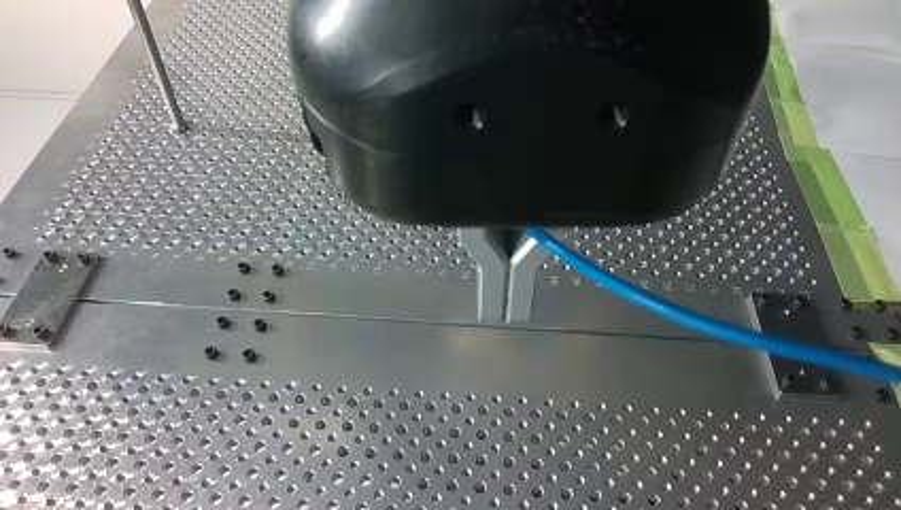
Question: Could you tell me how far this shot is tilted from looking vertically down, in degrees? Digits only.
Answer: 42

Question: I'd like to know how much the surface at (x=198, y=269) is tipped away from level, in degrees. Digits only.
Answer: 0

